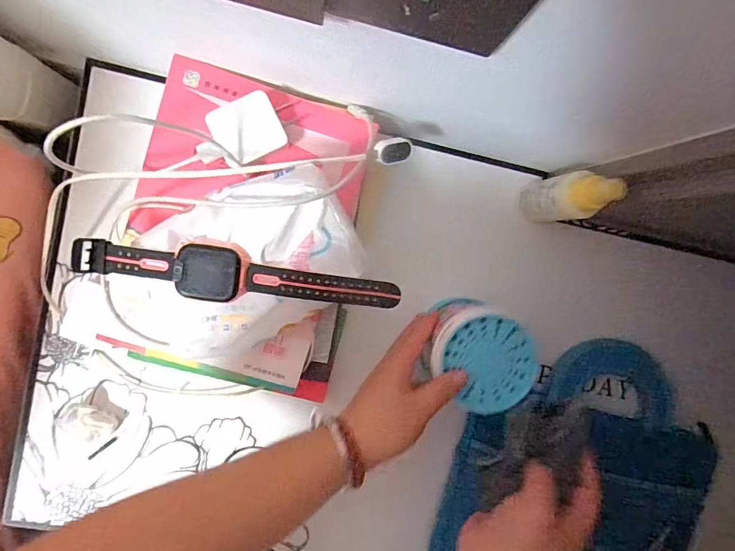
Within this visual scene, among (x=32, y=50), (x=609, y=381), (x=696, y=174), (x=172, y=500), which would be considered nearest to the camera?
(x=172, y=500)

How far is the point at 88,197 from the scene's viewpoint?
0.401 m

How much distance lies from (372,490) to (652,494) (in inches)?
12.13

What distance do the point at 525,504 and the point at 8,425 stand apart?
1.638 feet

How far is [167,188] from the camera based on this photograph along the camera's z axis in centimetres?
35.6

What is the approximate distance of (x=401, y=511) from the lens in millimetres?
529

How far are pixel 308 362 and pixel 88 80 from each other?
323 millimetres

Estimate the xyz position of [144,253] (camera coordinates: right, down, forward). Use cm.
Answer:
(-16.0, -1.6, 31.4)

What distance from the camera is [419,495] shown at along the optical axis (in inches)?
21.04

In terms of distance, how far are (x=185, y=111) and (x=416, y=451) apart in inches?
17.93

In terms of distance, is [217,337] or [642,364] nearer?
[217,337]

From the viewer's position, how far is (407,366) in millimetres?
362

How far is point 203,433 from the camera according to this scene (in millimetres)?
431

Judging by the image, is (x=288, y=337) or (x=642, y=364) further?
(x=642, y=364)

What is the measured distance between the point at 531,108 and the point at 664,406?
35.4cm

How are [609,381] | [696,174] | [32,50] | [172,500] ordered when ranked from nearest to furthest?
1. [172,500]
2. [696,174]
3. [32,50]
4. [609,381]

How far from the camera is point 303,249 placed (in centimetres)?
31.0

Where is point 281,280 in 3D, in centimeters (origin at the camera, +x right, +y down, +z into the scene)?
(-6.2, 0.4, 31.4)

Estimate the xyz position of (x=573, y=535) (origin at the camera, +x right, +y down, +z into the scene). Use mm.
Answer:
(151, 190, 320)

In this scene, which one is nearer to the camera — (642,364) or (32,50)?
(32,50)

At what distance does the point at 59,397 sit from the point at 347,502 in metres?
0.334

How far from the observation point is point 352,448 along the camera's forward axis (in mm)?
313

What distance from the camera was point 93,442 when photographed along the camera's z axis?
0.418 m
